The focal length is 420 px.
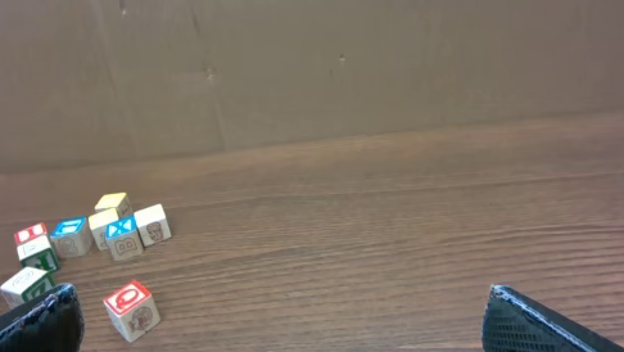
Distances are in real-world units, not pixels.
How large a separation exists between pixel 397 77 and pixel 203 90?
0.28m

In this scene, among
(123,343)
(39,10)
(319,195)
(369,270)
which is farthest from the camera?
(39,10)

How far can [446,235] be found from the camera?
1.342ft

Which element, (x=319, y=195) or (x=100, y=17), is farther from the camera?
(x=100, y=17)

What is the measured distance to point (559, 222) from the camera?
0.41m

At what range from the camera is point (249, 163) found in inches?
23.43

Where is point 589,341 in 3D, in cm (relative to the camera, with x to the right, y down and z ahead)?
(4.4, 2.6, 7.1)

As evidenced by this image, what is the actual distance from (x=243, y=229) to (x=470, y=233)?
22.9 centimetres

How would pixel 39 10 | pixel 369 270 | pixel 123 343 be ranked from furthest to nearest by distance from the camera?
pixel 39 10 > pixel 369 270 > pixel 123 343

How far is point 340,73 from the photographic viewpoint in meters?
0.59

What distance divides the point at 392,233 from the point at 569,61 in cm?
37.8

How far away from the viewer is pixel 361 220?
17.51 inches

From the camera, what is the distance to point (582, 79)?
0.59 m

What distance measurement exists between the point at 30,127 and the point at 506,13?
0.73 meters

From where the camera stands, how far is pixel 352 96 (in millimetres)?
608

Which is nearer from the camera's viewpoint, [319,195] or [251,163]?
[319,195]

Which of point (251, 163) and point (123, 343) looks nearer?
point (123, 343)

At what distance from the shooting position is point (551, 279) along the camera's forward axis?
13.70 inches

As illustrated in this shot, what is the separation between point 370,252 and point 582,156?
11.72 inches

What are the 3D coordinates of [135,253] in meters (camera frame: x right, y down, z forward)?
(-0.187, 0.082, 0.431)

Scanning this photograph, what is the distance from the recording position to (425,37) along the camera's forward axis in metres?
0.57

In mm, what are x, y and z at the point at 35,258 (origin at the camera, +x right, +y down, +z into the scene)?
(-281, 84, 404)

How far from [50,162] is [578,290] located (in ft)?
2.39
